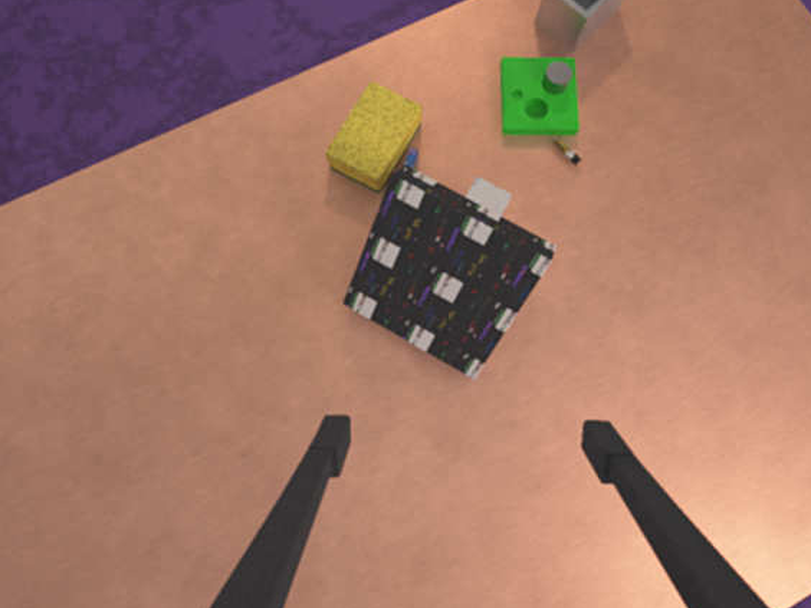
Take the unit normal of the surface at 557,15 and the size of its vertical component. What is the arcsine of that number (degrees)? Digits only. 0
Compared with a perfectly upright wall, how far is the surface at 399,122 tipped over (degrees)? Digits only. 90
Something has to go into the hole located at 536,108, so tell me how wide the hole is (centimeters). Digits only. 3
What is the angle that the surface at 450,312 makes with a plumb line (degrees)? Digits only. 46
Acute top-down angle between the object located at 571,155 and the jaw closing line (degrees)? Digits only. 47
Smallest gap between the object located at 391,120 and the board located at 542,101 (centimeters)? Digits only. 10
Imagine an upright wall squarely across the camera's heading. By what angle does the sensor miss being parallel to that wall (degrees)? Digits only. 78
